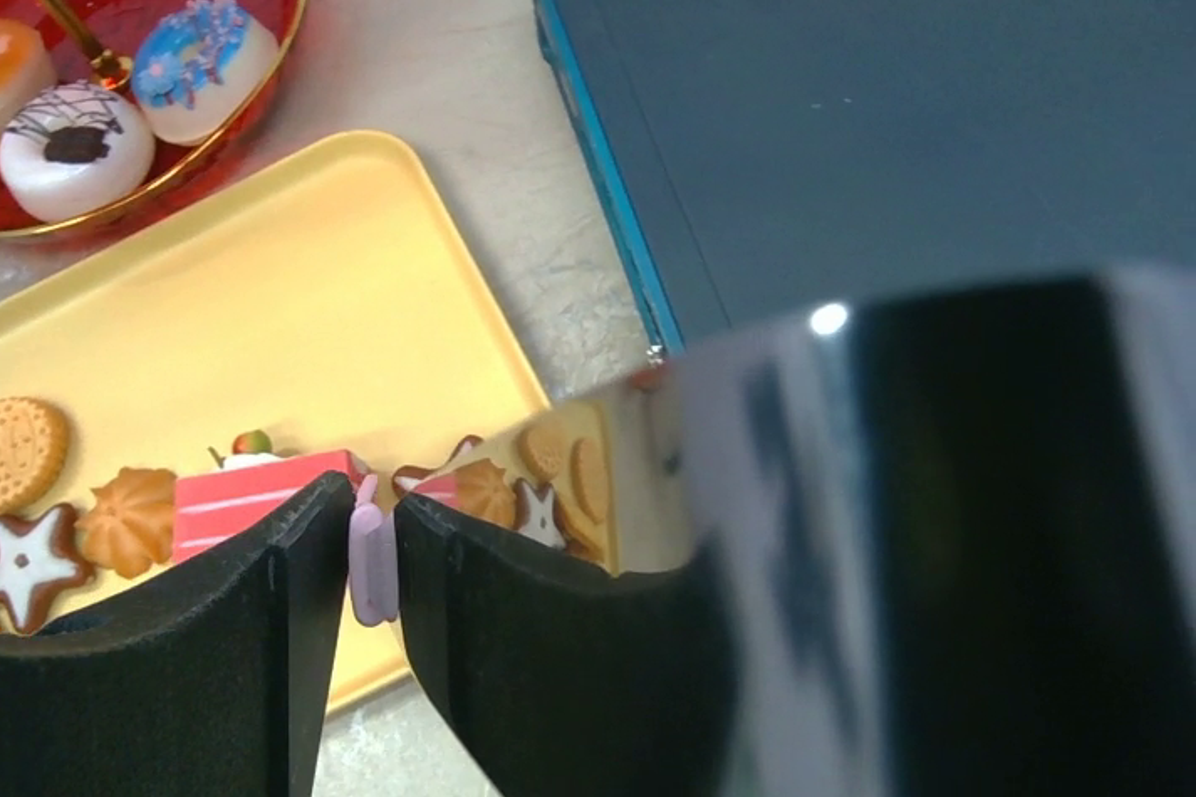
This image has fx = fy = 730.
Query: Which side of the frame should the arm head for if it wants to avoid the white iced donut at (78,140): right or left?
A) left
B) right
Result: B
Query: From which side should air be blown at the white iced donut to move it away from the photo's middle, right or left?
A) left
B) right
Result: B
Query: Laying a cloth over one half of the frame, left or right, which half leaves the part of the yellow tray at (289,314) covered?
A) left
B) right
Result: A
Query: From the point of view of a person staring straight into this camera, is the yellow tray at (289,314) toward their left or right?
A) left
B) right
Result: B
